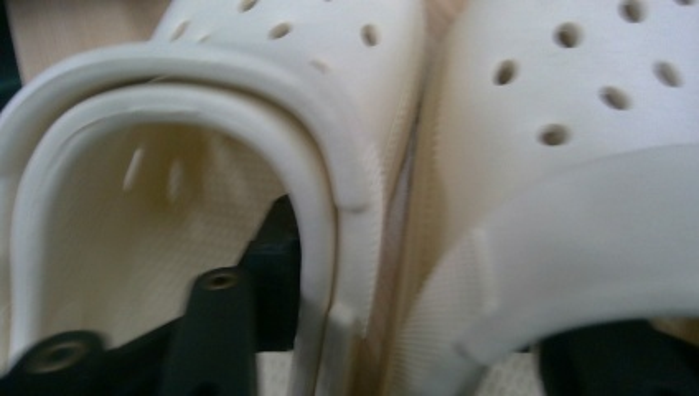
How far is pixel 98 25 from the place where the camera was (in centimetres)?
20.6

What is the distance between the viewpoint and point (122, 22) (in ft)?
0.67

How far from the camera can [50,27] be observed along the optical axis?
20.8 centimetres

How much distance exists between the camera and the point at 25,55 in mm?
204
